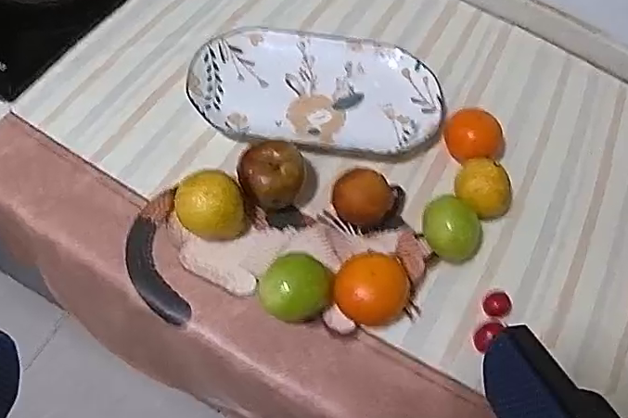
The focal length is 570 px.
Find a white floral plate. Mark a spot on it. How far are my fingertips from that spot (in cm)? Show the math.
Where the fingertips would meet: pixel (249, 312), depth: about 13.1 cm
White floral plate: pixel (326, 92), depth: about 62.6 cm
Ahead = object depth - fingertip depth = 62.6 - 13.1 = 49.5 cm
Right of the fingertips: about 8.4 cm
Down from the fingertips: about -11.4 cm
Total distance = sqrt(ahead^2 + right^2 + down^2) = sqrt(49.5^2 + 8.4^2 + (-11.4)^2) = 51.5 cm
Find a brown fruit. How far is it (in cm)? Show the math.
Location: (269, 171)
Edge pixels: (271, 140), (271, 209)
Span in pixels = 209 - 140 = 69 px
Actual span: about 6.4 cm
Depth = focal length * actual span / span in pixels = 570 * 6.4 / 69 = 52.9 cm
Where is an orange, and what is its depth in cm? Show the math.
Location: (372, 285)
Edge pixels: (333, 288), (410, 288)
Span in pixels = 410 - 333 = 77 px
Actual span: about 6.6 cm
Depth = focal length * actual span / span in pixels = 570 * 6.6 / 77 = 48.9 cm
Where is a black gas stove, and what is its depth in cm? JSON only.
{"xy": [6, 29], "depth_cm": 70.9}
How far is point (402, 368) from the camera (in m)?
0.460
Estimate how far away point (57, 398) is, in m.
1.173
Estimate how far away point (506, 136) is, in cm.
59.8
